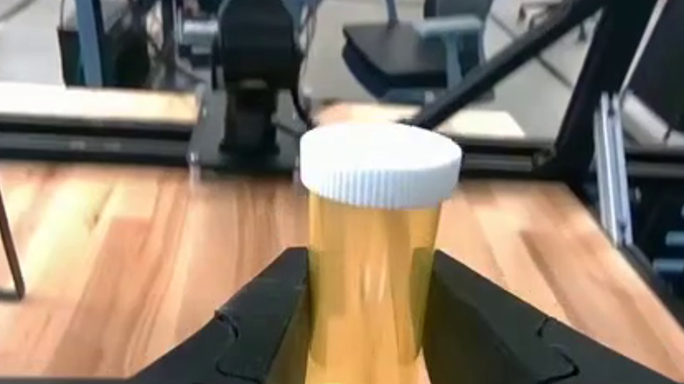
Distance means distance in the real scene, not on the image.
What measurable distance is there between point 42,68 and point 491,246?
8.953 ft

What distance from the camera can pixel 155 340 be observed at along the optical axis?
1.212 feet

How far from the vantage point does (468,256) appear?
487 mm

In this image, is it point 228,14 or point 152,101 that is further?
point 152,101

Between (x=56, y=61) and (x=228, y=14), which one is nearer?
(x=228, y=14)

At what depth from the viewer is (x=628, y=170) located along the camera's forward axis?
61.5cm

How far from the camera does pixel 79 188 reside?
1.656ft

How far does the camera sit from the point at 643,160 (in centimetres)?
63.7

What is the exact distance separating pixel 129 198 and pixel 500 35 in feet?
12.125

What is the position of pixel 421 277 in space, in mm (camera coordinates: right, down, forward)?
(14, 15, 93)

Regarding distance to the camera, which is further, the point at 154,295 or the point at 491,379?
the point at 154,295

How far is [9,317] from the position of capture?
0.370 metres

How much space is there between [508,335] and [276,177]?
1.633 ft

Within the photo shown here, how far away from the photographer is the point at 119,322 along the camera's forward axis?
0.378 meters

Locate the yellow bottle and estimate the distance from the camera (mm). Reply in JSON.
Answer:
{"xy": [368, 300], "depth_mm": 91}

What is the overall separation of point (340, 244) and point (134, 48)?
2128 millimetres

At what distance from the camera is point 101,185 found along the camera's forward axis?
0.514 m

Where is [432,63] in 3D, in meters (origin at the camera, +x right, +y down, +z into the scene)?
(0.312, -0.445, 1.851)
